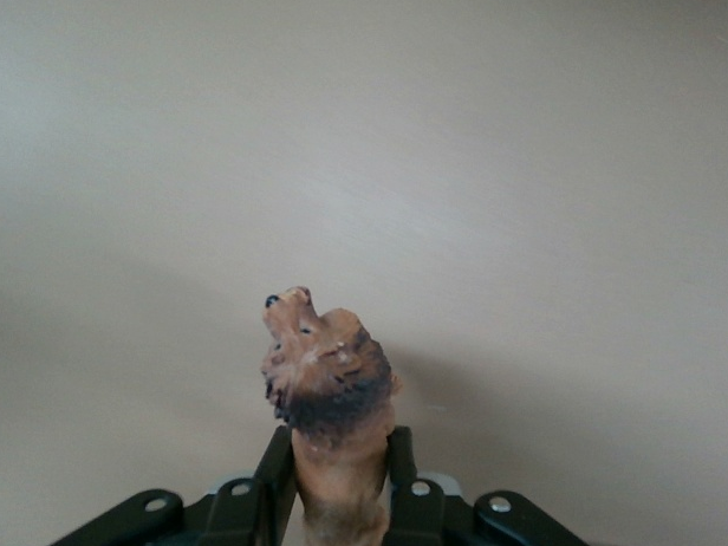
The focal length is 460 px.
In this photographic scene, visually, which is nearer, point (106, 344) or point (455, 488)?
point (455, 488)

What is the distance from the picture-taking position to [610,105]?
0.260 m

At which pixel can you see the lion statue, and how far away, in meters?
(330, 392), 0.110 meters

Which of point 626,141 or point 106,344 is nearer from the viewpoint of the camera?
point 626,141

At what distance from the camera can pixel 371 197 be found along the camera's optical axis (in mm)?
278

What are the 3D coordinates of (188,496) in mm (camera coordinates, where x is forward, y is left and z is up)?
(289, 112, -143)

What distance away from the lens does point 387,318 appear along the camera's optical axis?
0.275 metres

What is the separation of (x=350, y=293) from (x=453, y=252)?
2.61 inches

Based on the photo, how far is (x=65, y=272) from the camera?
303 mm

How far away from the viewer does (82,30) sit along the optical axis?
30.5cm

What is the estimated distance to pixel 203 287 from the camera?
291mm

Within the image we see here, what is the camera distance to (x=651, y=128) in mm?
257

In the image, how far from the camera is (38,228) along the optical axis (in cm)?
30.6

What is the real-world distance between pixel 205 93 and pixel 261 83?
38 millimetres

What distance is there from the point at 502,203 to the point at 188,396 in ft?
0.748

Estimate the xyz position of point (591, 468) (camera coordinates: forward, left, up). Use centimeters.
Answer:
(25.8, -13.1, -11.3)

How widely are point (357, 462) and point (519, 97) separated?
229mm

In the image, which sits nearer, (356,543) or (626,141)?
(356,543)
